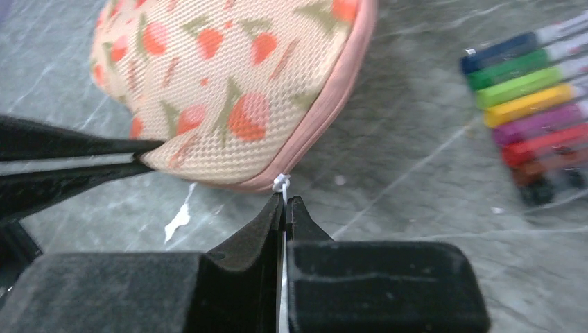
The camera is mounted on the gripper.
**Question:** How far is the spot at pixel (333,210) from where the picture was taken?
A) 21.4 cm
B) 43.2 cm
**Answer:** A)

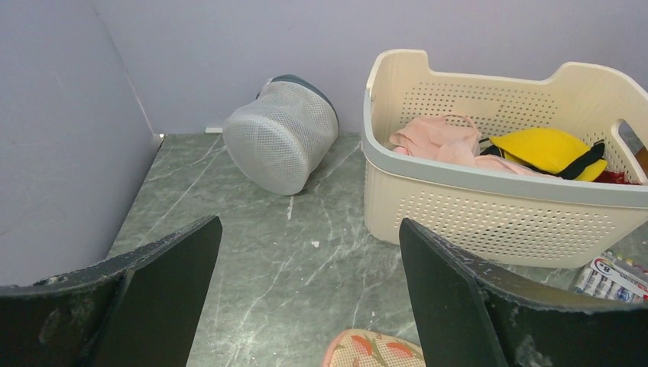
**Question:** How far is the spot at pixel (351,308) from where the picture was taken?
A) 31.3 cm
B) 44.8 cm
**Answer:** B)

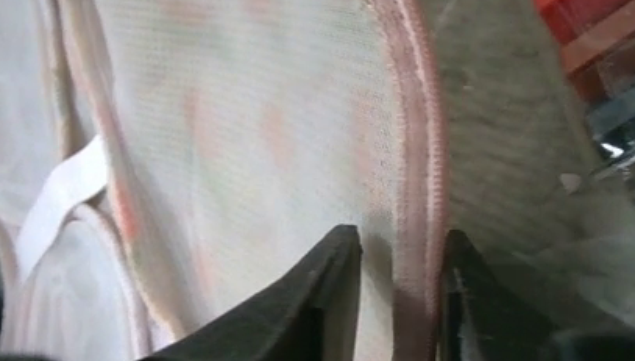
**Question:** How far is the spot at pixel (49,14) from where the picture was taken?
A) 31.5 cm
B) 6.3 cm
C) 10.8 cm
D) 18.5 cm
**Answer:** A)

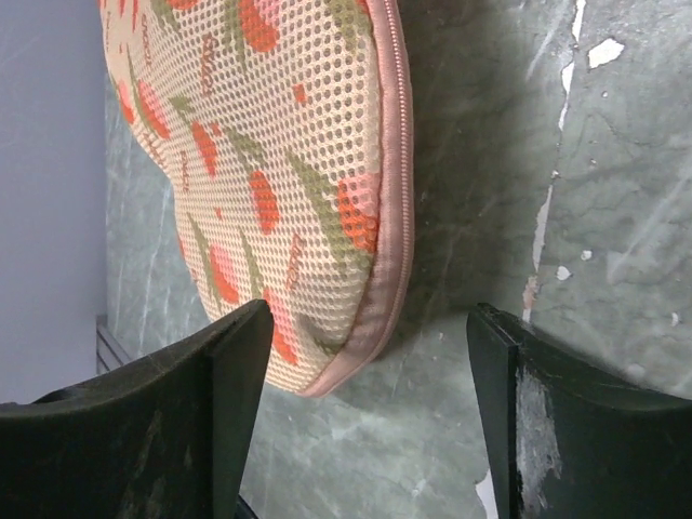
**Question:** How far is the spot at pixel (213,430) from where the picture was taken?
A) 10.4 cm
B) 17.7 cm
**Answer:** A)

